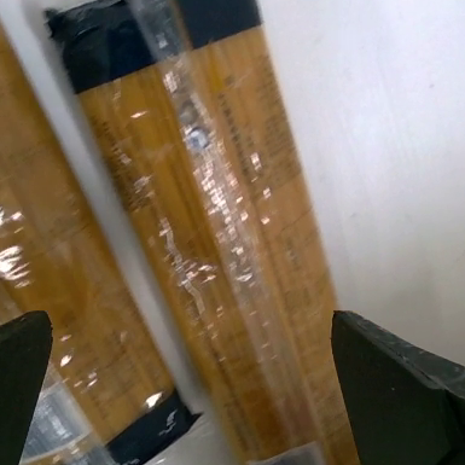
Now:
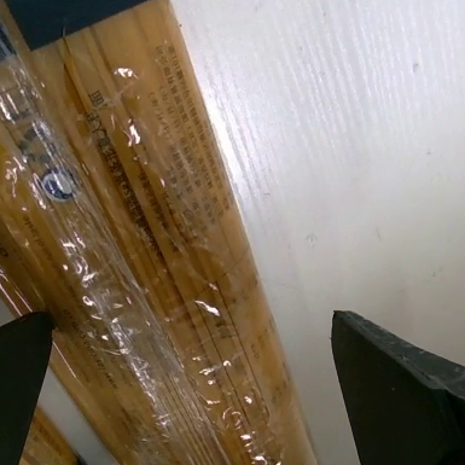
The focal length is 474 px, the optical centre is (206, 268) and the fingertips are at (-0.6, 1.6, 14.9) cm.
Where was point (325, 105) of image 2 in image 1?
[364, 112]
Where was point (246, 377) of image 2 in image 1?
[313, 309]
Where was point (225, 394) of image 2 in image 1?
[297, 324]
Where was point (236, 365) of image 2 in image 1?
[305, 294]
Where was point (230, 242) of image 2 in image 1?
[299, 197]
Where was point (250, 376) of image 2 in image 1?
[315, 308]
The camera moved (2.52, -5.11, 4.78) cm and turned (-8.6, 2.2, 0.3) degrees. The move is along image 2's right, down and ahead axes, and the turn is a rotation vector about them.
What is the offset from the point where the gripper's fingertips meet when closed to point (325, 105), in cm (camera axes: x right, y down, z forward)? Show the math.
Same point in image 1: (364, 112)
Lens distortion: small
Without the rotation = (364, 112) rotated by (8.6, -2.2, -0.3) degrees = (352, 30)
Parallax in y = 30 - 105 = -75 px
Pixels from centre = 30 - 268 = -238 px
Depth = (focal length * move down - pixels from centre * move ahead) / parallax = (474 * (-5.11) - (-238) * 4.78) / (-75) = (-2422.14 - (-1137.64)) / (-75) = -1284.5 / (-75) = 17.1 cm
Right of the camera = (x - centre x) * depth / focal length = (325 - 206) * 17.1 / 474 = 4.3 cm
Down from the camera = (y - centre y) * depth / focal length = (105 - 268) * 17.1 / 474 = -5.9 cm
Offset = (right, down, depth) - fingertips = (4.3, -5.9, 17.1) - (-0.6, 1.6, 14.9) = (4.9, -7.5, 2.2) cm
If I closed now, would that point be between the fingertips? no
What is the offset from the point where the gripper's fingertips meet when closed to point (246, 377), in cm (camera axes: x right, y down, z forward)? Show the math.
Same point in image 1: (313, 309)
Lens distortion: small
Without the rotation = (313, 309) rotated by (8.6, -2.2, -0.3) degrees = (294, 237)
Parallax in y = 237 - 377 = -140 px
Pixels from centre = 237 - 268 = -31 px
Depth = (focal length * move down - pixels from centre * move ahead) / parallax = (474 * (-5.11) - (-31) * 4.78) / (-140) = (-2422.14 - (-148.18)) / (-140) = -2273.96 / (-140) = 16.2 cm
Right of the camera = (x - centre x) * depth / focal length = (246 - 206) * 16.2 / 474 = 1.4 cm
Down from the camera = (y - centre y) * depth / focal length = (377 - 268) * 16.2 / 474 = 3.7 cm
Offset = (right, down, depth) - fingertips = (1.4, 3.7, 16.2) - (-0.6, 1.6, 14.9) = (2.0, 2.1, 1.3) cm
If I closed now, would that point be between the fingertips? no
